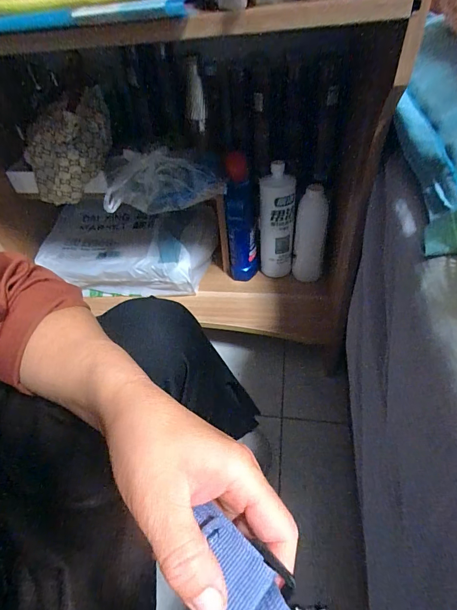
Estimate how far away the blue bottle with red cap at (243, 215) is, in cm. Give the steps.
Edge pixels: (234, 150), (245, 281)
Actual size ≈ 29.0 cm
Apparent size = sqrt((245 - 234)^2 + (281 - 150)^2) = 131 px
Focal length ≈ 340 px
Depth = focal length * actual size / apparent size = 340 * 29.0 / 131 = 75.3 cm
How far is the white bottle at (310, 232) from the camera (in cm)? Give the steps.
Edge pixels: (316, 183), (305, 282)
Actual size ≈ 22.0 cm
Apparent size = sqrt((316 - 305)^2 + (282 - 183)^2) = 100 px
Depth = focal length * actual size / apparent size = 340 * 22.0 / 100 = 74.8 cm
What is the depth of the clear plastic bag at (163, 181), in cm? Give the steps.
Edge pixels: (107, 182), (225, 182)
Actual size ≈ 22.8 cm
Apparent size = 225 - 107 = 118 px
Depth = focal length * actual size / apparent size = 340 * 22.8 / 118 = 65.7 cm
